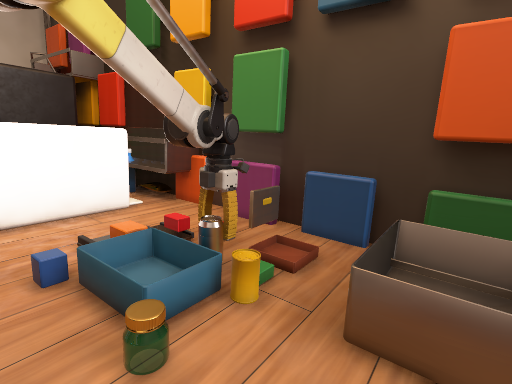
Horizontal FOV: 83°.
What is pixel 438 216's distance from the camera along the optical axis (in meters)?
0.76

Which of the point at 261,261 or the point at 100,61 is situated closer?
the point at 261,261

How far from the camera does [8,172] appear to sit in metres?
0.85

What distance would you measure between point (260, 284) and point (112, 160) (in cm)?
78.9

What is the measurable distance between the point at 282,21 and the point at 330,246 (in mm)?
760

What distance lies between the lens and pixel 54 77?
61.44 inches

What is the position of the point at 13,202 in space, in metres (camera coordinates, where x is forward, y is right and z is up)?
(0.872, -0.729, -0.032)

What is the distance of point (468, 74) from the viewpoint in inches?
26.60

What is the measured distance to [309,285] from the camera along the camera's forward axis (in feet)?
2.10

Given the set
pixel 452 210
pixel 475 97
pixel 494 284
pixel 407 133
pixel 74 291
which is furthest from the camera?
pixel 407 133

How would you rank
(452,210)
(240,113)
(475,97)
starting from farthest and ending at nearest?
1. (240,113)
2. (452,210)
3. (475,97)

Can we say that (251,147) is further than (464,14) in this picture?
Yes

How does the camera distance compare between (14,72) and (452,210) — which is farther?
(14,72)

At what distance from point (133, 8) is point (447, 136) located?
4.772 feet

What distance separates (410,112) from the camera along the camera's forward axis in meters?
0.81

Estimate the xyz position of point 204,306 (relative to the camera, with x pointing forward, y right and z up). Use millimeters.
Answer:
(543, -96, -215)

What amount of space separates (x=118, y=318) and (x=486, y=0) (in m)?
1.05

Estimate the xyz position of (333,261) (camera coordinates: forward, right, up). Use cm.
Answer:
(77.2, 20.6, -18.5)

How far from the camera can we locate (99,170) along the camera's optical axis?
1.06m

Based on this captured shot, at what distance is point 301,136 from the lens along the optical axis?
1019 millimetres

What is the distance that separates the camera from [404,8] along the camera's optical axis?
0.79 meters

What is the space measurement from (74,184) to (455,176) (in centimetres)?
117.8

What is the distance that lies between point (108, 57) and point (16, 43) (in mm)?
2823
